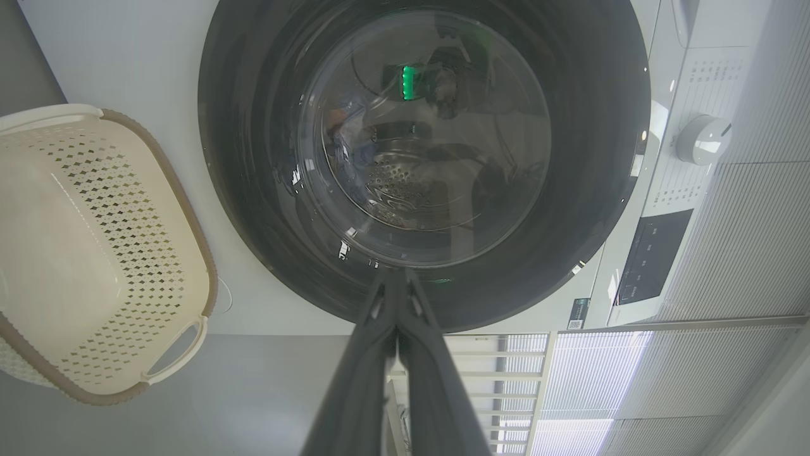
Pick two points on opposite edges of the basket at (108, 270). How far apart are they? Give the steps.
Physical size ≈ 31.0 cm
Edge pixels: (108, 111), (108, 404)
Size in the image = 404 - 111 = 293 px
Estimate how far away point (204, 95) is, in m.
0.312
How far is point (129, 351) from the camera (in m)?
0.366
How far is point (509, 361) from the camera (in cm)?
149.7
